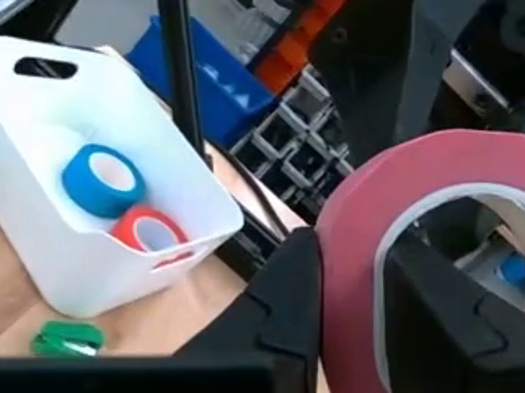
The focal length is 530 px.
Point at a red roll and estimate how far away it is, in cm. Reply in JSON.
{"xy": [147, 232], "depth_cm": 40.1}
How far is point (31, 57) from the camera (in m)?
0.406
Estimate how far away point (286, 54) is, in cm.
248.8
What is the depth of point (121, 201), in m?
0.417
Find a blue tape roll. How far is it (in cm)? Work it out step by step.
Position in the image: (103, 183)
Edge pixels: (75, 154), (129, 208)
Apparent size = √((129 − 75)² + (208 − 154)²) = 76 px
Physical size ≈ 6.1 cm
Depth = focal length × physical size / apparent size = 530 × 6.1 / 76 = 42.5 cm
